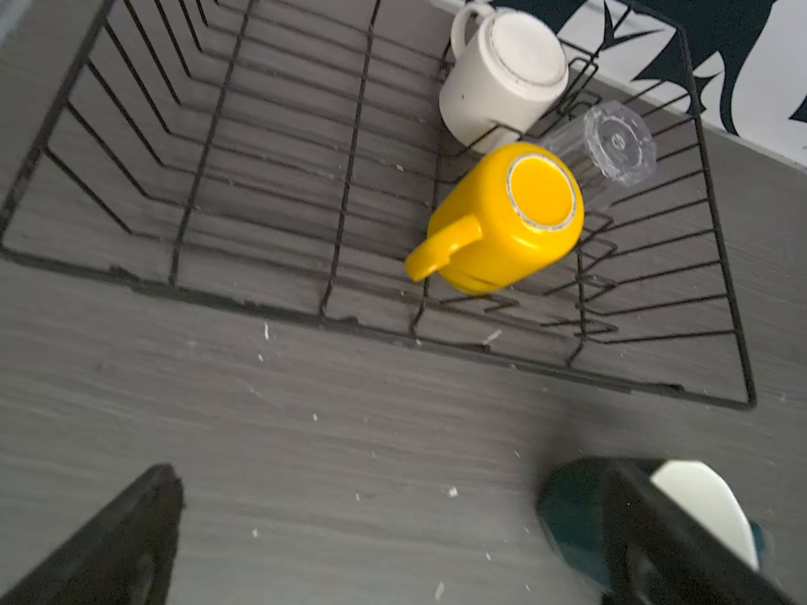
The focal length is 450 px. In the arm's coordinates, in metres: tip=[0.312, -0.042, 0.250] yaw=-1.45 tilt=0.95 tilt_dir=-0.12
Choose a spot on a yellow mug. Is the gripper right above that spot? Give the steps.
Yellow mug: pixel (511, 216)
Where the gripper would land: (275, 475)
Gap right in the image ~ 0.113 m
Gap up in the image ~ 0.130 m
Image right, in the arm's axes = (cos(yaw), sin(yaw)) = (cos(-1.45), sin(-1.45)) = (0.121, -0.993)
Image up, in the arm's axes = (-sin(yaw), cos(yaw)) = (0.993, 0.121)
Move = gap right * image right + gap up * image up = 0.113 * (0.121, -0.993) + 0.130 * (0.993, 0.121) = (0.143, -0.096) m
New position = tip + move = (0.312, -0.042) + (0.143, -0.096) = (0.455, -0.138) m
Distance to move = sqrt(0.143**2 + (-0.096)**2) = 0.172 m
Lined up (within 0.02 m)? 0.172 >= 0.02, so no
